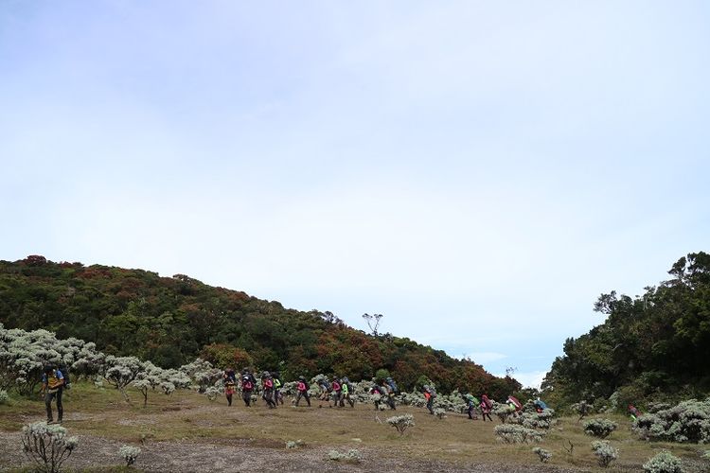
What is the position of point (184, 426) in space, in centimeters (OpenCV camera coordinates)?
(-592, 657, 1848)

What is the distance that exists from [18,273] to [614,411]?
5392 centimetres

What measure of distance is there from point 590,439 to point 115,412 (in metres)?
18.8

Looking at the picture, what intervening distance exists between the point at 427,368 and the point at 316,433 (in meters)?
32.1

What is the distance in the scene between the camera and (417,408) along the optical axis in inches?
1328

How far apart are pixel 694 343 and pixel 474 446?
18.5m

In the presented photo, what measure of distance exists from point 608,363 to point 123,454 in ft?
125

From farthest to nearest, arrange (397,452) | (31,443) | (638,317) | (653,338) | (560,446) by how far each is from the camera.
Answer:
(638,317) > (653,338) > (560,446) > (397,452) > (31,443)

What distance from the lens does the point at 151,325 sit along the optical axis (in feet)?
148

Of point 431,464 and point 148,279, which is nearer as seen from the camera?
point 431,464

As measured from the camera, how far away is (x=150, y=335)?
1678 inches

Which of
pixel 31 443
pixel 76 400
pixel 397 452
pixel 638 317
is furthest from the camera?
pixel 638 317

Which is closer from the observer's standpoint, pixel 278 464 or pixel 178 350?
pixel 278 464

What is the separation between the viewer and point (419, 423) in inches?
976

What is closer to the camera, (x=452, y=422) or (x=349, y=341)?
(x=452, y=422)

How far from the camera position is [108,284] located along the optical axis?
52.1 meters

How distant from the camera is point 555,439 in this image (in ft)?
69.6

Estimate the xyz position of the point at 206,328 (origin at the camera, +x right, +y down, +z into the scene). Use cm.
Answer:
(-1310, 816, 4722)

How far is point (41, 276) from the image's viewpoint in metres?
52.7

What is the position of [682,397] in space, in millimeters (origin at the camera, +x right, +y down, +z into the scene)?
(17297, 8536, 28234)

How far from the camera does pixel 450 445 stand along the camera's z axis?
17.6 metres

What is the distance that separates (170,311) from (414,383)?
22890 mm

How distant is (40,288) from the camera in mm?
44656
